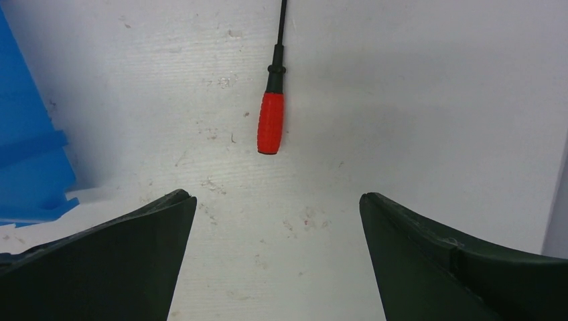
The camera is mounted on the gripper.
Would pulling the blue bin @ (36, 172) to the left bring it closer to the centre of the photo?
no

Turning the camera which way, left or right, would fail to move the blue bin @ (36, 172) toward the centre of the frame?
right

